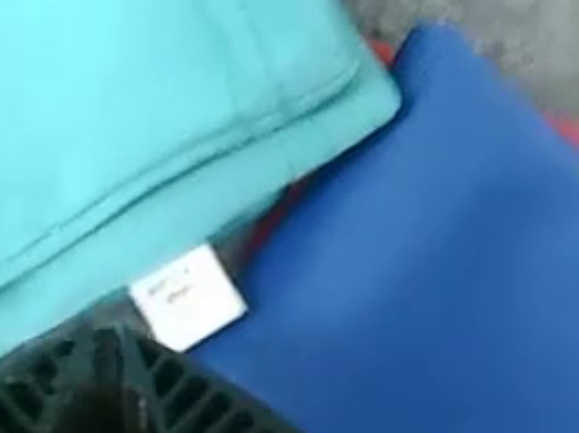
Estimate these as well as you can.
Q1. Find the depth of the spot at x=439, y=234.
Options: 30 cm | 17 cm
A1. 17 cm

Q2. In the actual world, the spot at x=439, y=234 is how far from the spot at x=234, y=198?
Options: 2 cm | 3 cm
A2. 3 cm

Q3. Could you estimate how far the spot at x=203, y=154 is from the camera?
Options: 15 cm | 10 cm
A3. 15 cm

Q4. Depth estimate for the spot at x=34, y=16, please.
Options: 78 cm | 27 cm | 16 cm | 45 cm
A4. 16 cm

Q5. I need to know: is the spot at x=518, y=203 over 25 cm from the camera?
Options: No | Yes
A5. No

